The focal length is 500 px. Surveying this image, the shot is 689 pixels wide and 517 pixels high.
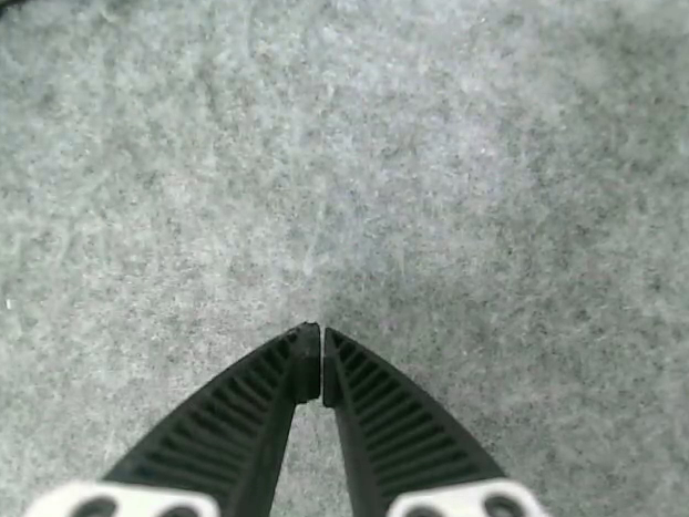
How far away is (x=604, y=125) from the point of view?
0.14m

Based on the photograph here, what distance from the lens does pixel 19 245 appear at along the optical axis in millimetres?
149

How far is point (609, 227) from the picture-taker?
133mm

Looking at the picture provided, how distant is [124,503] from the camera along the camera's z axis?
6.8 cm

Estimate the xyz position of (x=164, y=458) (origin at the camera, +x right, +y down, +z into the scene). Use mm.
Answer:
(-29, 32, 82)

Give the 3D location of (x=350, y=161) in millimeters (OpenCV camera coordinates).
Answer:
(2, -28, 142)

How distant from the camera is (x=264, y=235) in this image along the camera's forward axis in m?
0.14

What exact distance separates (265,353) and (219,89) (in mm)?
81

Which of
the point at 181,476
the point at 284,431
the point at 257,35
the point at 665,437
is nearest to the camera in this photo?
the point at 181,476

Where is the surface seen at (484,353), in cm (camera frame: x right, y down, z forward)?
(3.8, 2.6, 13.3)

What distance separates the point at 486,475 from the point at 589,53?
4.61 inches

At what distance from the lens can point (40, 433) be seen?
144 mm

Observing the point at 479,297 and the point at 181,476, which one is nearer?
the point at 181,476

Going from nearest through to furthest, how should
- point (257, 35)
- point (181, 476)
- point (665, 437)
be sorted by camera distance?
point (181, 476)
point (665, 437)
point (257, 35)

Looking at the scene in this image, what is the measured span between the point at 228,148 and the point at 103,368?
0.07 m

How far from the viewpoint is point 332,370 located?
11.4 centimetres

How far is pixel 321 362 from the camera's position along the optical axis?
12.7 cm

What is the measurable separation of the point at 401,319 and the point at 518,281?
3.3 cm

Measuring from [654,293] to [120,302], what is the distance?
0.480 feet

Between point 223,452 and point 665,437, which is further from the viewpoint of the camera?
point 665,437

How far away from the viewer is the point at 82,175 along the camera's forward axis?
5.88 inches

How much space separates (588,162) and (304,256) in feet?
0.27

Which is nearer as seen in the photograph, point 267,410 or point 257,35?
point 267,410
